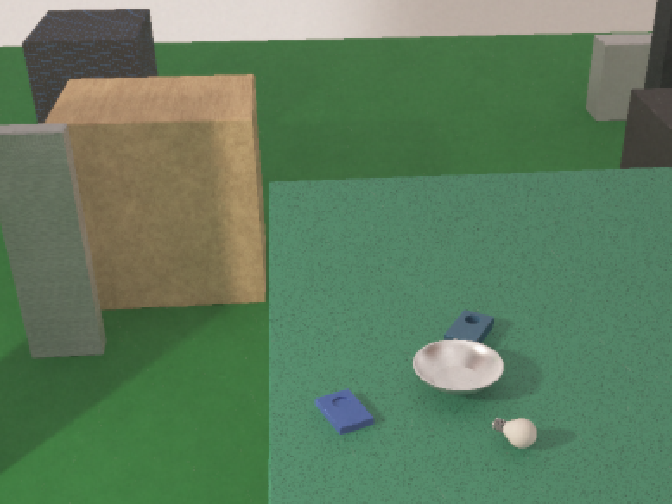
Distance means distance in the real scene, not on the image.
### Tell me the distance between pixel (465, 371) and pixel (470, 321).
116 millimeters

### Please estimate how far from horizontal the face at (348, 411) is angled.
4°

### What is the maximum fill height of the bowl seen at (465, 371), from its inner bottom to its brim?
23 millimeters

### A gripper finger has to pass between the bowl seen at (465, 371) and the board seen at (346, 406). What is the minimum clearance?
74 millimeters

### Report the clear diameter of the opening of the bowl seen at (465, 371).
103 millimeters

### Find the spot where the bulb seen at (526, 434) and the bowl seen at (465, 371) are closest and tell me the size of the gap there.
50 millimeters

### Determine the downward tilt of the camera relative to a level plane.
27°

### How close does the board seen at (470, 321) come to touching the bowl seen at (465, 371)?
21 millimeters

